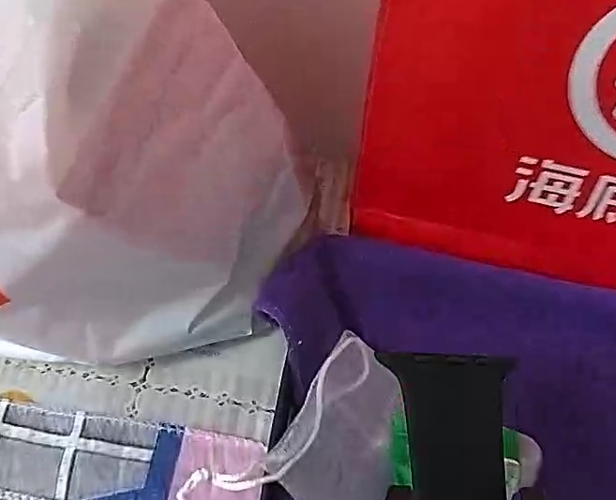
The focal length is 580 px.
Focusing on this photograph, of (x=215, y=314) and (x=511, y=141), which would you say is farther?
(x=215, y=314)

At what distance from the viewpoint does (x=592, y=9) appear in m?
0.171

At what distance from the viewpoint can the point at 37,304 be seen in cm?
19.5

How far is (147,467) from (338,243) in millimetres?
132

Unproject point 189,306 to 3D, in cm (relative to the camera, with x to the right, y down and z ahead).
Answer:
(-5.0, 2.2, 24.0)

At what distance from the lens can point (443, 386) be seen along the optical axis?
11.5cm

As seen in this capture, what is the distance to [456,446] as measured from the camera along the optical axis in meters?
0.109

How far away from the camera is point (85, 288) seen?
0.199m

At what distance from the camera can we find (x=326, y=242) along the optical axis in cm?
26.8

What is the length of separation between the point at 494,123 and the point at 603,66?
4.9cm

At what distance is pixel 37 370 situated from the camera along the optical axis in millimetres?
259

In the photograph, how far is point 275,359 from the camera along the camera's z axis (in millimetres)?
273

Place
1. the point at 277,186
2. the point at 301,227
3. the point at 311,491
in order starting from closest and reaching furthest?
the point at 311,491
the point at 277,186
the point at 301,227

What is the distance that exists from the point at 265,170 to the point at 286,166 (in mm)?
18

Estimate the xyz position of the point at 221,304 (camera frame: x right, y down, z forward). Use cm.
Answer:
(-3.8, 2.3, 24.9)

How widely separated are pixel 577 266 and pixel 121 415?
0.229 m

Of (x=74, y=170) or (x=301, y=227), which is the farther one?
(x=301, y=227)

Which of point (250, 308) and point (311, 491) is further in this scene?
point (250, 308)

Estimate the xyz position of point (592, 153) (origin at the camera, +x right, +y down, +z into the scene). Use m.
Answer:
(0.112, -0.043, 0.213)

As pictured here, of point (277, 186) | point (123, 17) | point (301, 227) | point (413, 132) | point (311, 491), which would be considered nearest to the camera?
point (123, 17)

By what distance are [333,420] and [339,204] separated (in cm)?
11.1

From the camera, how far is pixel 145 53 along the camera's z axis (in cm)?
16.0

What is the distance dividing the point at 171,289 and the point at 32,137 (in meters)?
0.104
